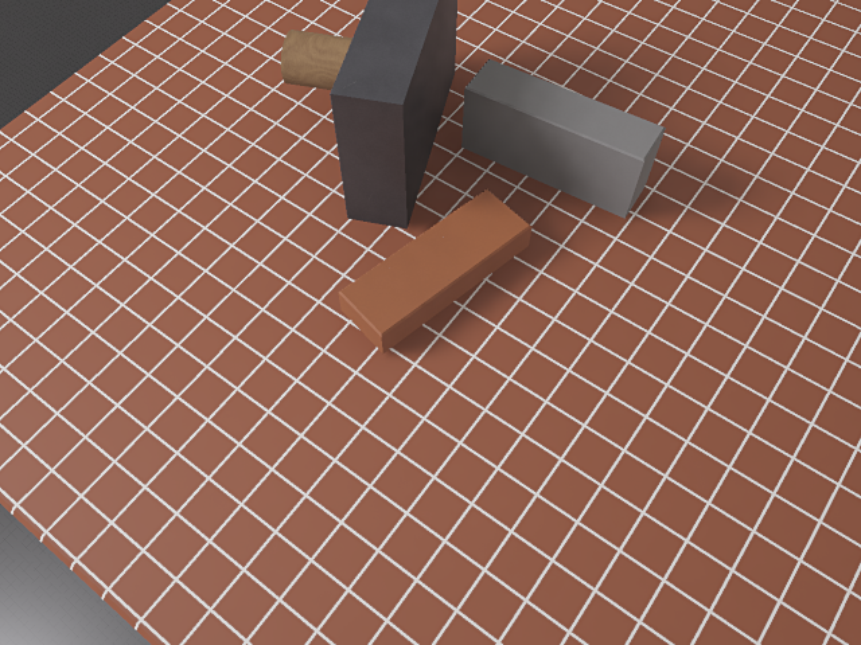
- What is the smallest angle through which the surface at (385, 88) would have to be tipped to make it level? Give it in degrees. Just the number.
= 0
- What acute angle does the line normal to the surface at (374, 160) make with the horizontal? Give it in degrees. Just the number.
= 0
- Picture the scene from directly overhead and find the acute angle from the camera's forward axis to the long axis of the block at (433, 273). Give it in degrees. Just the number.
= 49
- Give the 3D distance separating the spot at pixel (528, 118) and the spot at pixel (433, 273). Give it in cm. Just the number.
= 8.6
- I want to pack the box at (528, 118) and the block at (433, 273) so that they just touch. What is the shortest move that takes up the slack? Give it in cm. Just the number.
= 2.9
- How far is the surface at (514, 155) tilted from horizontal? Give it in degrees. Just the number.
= 90
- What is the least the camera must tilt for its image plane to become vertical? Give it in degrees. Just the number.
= 59
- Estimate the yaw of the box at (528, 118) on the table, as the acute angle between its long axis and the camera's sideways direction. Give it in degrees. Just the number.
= 31
